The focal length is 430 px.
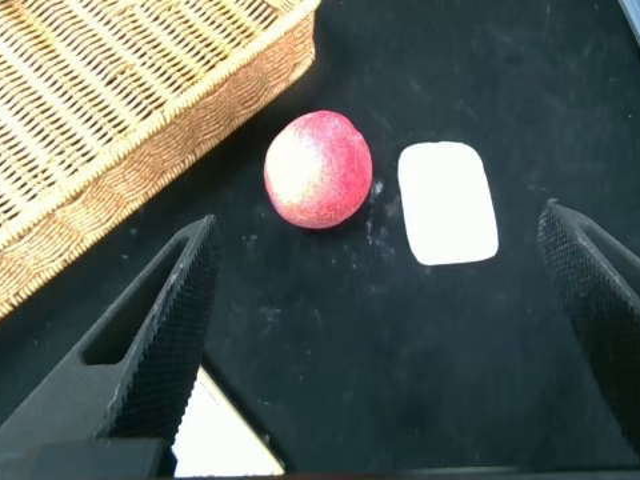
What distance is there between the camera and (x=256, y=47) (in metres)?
0.26

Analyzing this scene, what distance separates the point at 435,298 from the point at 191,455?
0.18m

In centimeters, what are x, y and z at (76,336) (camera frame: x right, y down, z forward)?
(-15.0, 6.0, 27.5)

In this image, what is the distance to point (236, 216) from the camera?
11.81 inches

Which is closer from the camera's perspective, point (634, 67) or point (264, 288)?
point (264, 288)

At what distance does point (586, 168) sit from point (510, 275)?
0.371 feet

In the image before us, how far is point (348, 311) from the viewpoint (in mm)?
289

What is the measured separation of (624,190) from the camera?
0.33 metres

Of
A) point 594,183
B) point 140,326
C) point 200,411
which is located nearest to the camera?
point 140,326

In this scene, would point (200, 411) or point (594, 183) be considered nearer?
point (200, 411)

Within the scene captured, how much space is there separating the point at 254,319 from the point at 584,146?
0.950 ft

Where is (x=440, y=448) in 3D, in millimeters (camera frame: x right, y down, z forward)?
(78, 134, 271)

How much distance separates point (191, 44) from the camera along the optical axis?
12.64 inches

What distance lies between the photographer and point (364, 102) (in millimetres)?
328

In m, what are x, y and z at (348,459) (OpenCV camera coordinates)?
(0.018, 0.136, 0.266)

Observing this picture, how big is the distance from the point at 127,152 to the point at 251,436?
0.18 metres

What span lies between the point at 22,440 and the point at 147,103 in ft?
0.93

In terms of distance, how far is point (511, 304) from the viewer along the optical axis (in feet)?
0.97

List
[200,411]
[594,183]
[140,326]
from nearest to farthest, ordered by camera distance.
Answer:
[140,326] < [200,411] < [594,183]

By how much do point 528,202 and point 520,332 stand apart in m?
0.10

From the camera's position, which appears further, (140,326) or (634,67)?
(634,67)

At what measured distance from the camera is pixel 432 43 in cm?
34.5

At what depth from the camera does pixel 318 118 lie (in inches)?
9.85
